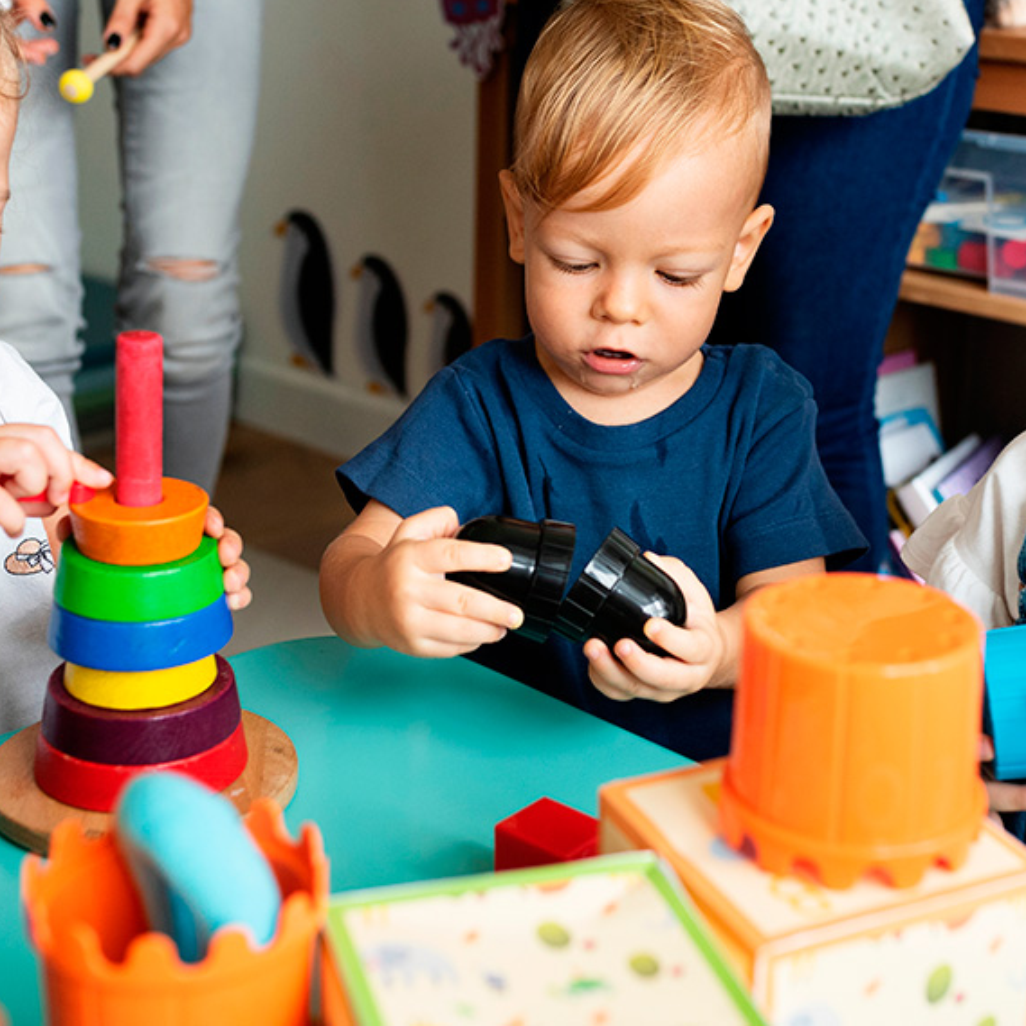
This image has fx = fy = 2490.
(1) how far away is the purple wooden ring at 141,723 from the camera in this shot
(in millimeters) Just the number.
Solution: 890
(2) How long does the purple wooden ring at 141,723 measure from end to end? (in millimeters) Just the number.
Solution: 72
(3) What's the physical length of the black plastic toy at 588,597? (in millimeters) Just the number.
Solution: 93
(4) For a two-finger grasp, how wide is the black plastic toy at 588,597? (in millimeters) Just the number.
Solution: 45
